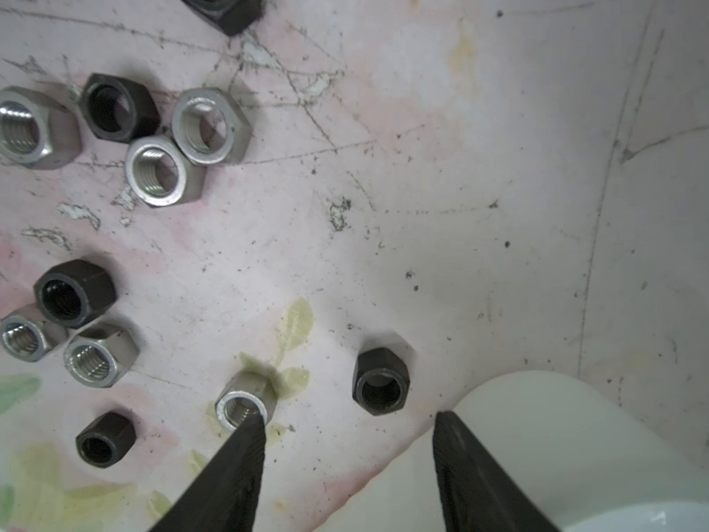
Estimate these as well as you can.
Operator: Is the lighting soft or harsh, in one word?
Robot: Soft
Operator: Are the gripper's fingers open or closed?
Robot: Open, holding nothing
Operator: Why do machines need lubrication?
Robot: Lubrication reduces friction and wear between moving parts.
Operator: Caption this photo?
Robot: Black and silver hex nuts lie scattered on a scratched, stained pale surface.
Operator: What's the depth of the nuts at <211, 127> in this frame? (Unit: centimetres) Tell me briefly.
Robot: Close to 11.3 centimeters.
